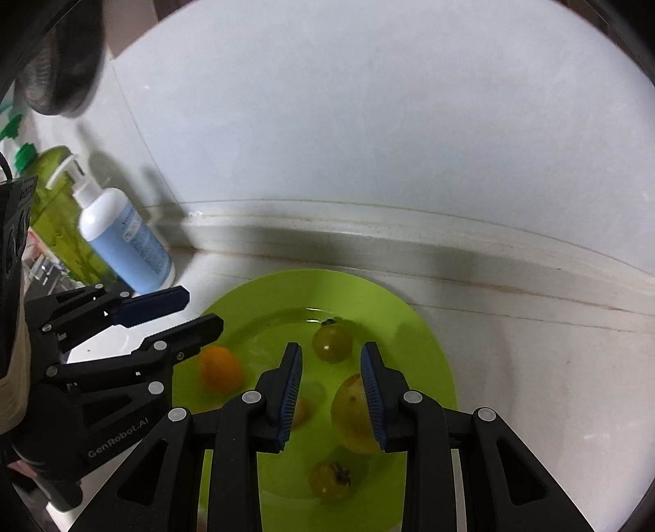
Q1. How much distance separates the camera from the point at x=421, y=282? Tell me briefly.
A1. From where the picture was taken, the point at x=421, y=282 is about 22 centimeters away.

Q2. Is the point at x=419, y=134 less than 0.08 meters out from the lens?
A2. No

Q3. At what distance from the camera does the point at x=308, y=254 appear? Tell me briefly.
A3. The camera sees the point at x=308, y=254 at a depth of 23 centimeters.

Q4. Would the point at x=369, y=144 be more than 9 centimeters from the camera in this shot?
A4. Yes

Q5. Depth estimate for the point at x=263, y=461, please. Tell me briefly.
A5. From where the picture was taken, the point at x=263, y=461 is about 14 centimeters away.

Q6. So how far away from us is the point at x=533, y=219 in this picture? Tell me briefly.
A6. The estimated depth of the point at x=533, y=219 from the camera is 15 centimeters.

